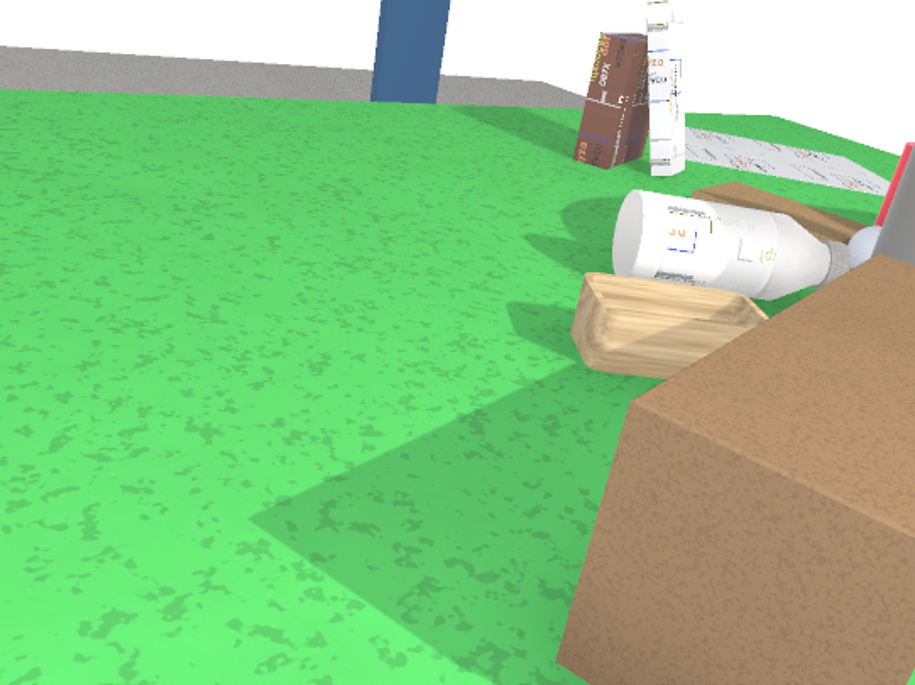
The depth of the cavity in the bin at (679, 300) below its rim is 1 inch.
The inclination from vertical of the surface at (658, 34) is 0 degrees.
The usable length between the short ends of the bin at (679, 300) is 3 inches.
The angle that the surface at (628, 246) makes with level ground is 90 degrees.
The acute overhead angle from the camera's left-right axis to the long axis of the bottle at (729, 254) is 5 degrees.
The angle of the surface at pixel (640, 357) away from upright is 0 degrees.
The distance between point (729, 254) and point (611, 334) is 6 inches.
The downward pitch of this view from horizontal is 24 degrees.
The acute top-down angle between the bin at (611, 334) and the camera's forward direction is 81 degrees.
